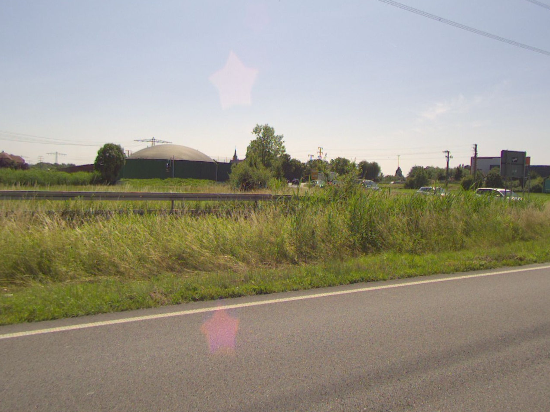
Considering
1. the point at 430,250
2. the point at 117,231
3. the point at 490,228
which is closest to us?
the point at 117,231

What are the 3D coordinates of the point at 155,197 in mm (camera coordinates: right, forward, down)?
(-4849, 17046, -321)

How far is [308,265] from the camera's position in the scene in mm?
8034

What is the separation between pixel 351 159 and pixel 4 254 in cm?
2055

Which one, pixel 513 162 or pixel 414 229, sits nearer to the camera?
pixel 414 229

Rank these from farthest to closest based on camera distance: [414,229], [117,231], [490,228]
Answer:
1. [490,228]
2. [414,229]
3. [117,231]

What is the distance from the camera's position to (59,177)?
70.3 m

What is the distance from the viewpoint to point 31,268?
6634 mm

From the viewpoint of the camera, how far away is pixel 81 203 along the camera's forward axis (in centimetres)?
1488

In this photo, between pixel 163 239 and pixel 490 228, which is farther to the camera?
pixel 490 228

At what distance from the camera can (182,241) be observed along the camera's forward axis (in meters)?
8.38

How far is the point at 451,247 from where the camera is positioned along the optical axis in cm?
1238

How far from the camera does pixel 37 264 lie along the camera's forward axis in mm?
6791

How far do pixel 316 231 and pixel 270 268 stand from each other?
2.82m

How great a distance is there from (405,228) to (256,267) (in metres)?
5.90

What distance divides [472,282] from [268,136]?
6647cm

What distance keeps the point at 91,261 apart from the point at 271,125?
234 ft

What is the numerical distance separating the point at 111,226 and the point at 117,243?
1269mm

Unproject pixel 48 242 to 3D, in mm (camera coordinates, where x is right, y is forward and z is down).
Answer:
(-3775, 6880, 595)

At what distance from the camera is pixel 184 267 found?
8013 mm

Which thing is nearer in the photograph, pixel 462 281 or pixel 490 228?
pixel 462 281

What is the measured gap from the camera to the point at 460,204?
1508 centimetres

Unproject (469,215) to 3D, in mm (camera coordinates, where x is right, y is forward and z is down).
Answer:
(6441, 14687, 278)
